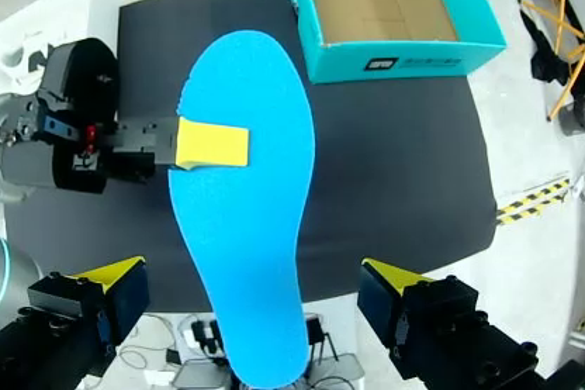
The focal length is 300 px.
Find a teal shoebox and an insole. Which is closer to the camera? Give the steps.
Teal shoebox: pixel (391, 6), depth ~ 56.8 cm
Insole: pixel (239, 214), depth ~ 16.8 cm
Depths: 16.8 < 56.8
Closer: insole
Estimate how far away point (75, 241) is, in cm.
55.4
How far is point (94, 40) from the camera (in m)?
0.186
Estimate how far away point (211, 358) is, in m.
1.072
